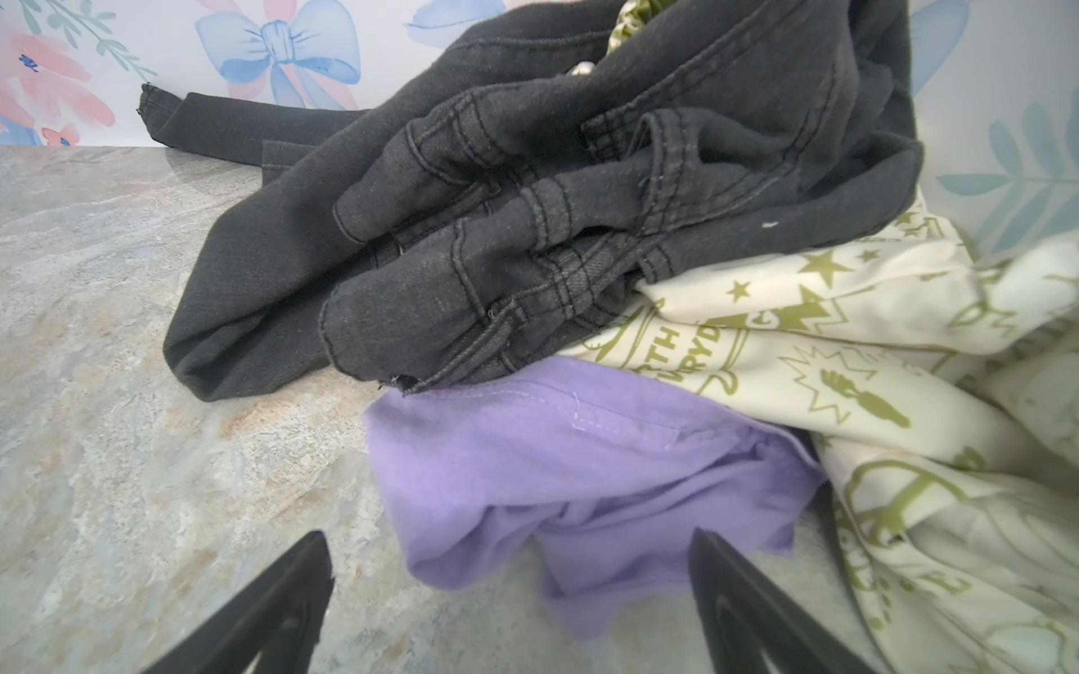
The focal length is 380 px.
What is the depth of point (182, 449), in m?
0.184
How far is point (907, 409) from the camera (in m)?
0.122
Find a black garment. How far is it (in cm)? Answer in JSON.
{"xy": [522, 204], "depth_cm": 11.5}
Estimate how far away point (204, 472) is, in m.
0.177
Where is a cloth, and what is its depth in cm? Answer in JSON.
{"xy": [575, 455], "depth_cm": 12.3}
